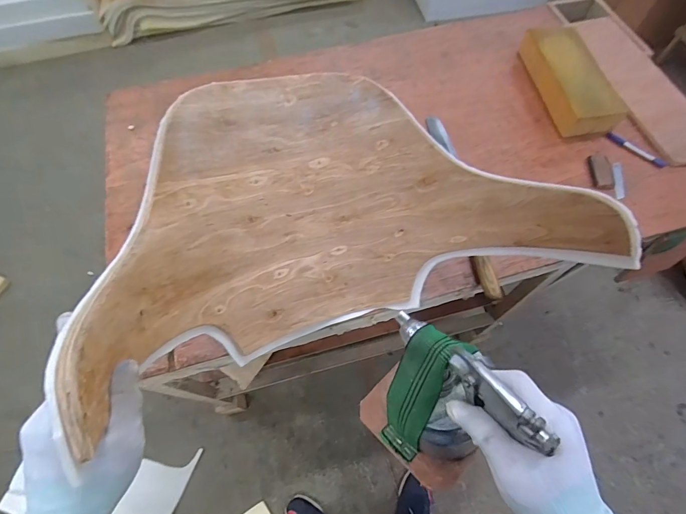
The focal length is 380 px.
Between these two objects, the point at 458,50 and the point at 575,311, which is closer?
the point at 458,50

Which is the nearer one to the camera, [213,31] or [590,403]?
[590,403]

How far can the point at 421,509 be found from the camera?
1110 millimetres

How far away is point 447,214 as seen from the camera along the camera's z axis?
0.623 meters

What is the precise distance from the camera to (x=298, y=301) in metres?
0.647

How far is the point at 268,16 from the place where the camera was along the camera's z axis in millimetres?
2285

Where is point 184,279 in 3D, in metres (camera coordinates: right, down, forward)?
(-0.210, 0.030, 0.498)

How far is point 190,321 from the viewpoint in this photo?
0.499 m

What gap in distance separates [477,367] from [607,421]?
1437 millimetres

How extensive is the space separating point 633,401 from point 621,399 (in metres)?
0.036

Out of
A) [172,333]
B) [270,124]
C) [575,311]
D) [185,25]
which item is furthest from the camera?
[185,25]

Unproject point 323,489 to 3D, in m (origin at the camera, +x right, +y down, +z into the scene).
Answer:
(-0.064, 0.765, 1.238)

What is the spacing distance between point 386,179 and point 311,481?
1.075 meters

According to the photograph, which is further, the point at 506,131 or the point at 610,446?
the point at 610,446

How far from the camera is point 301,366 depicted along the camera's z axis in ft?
3.685

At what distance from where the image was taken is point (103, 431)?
0.273 metres

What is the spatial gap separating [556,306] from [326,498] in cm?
109.8

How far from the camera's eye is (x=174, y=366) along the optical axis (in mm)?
667

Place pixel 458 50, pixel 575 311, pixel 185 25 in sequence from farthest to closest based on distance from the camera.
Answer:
pixel 185 25
pixel 575 311
pixel 458 50

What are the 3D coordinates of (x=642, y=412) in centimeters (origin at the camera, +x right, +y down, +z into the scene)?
(106.6, 55.4, 133.8)

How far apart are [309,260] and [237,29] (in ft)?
7.295

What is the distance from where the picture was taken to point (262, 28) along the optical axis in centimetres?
221.8

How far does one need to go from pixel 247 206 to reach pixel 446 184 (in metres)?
0.321
